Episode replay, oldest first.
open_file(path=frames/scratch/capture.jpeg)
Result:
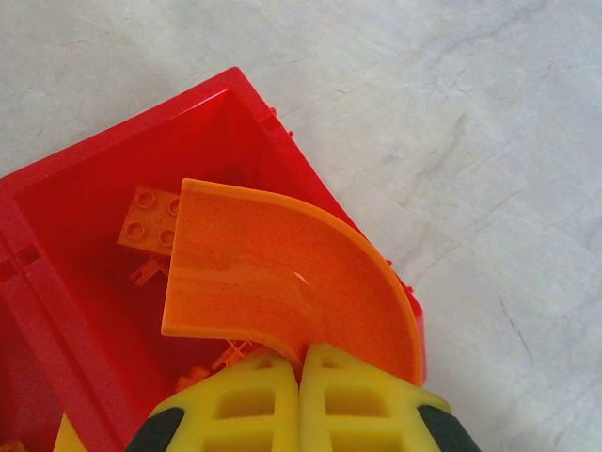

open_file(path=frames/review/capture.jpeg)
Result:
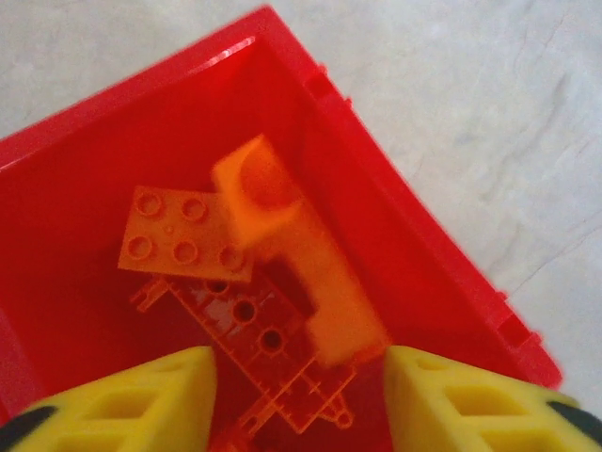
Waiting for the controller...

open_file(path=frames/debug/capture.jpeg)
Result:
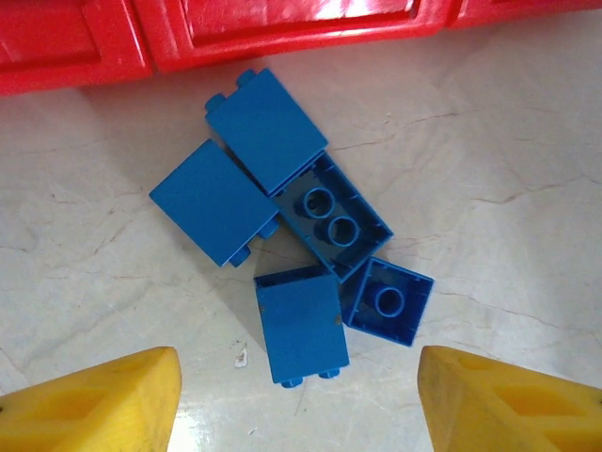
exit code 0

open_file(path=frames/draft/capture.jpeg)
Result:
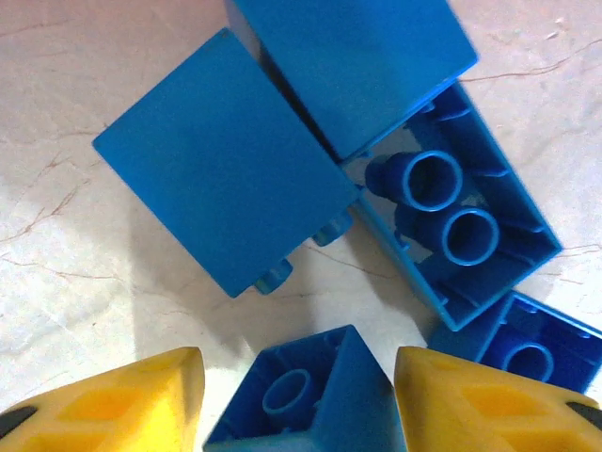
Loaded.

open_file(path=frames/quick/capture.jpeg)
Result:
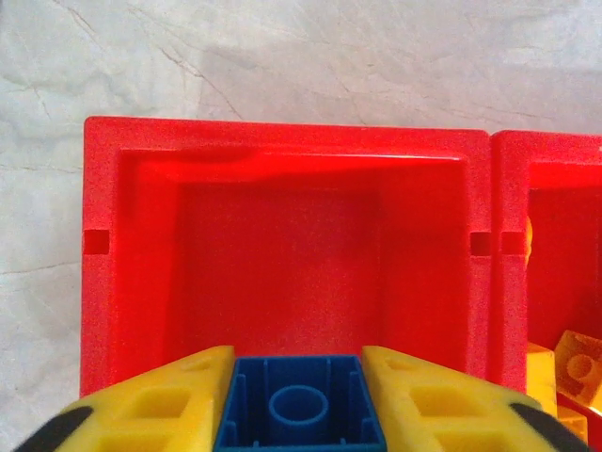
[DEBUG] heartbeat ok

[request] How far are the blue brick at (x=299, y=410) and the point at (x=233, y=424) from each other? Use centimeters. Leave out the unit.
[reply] 2.2
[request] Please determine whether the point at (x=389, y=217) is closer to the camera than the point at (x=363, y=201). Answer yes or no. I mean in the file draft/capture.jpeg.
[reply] no
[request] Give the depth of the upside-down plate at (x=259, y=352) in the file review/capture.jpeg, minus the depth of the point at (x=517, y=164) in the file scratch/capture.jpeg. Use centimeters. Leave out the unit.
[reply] -13.2
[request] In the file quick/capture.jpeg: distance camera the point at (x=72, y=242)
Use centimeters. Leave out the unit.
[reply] 17.5
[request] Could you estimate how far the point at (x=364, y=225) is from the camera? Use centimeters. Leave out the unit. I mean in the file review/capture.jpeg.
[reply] 12.8
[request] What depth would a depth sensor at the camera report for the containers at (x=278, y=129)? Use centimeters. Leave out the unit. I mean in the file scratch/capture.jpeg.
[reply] 16.8
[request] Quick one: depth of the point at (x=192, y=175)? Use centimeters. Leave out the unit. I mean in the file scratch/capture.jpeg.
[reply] 20.3
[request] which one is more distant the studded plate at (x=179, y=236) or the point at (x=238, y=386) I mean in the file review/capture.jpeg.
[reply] point at (x=238, y=386)
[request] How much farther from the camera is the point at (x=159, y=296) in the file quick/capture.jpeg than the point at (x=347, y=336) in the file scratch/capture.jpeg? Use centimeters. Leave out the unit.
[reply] 5.2
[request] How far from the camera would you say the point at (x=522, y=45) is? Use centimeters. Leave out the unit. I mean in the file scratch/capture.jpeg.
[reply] 30.5
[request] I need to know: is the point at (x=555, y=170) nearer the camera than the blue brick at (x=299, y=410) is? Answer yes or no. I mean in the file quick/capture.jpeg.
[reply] no
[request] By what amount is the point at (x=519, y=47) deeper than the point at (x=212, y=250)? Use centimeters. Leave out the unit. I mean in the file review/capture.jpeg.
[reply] 8.5
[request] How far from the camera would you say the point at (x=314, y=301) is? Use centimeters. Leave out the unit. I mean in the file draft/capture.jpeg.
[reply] 10.5
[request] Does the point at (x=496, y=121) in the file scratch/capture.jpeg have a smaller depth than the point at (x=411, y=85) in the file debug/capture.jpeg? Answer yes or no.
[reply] no
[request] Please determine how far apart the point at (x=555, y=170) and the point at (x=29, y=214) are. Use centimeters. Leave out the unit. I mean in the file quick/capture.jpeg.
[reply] 22.4
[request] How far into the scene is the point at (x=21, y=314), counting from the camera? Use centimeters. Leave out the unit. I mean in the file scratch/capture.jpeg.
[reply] 13.3
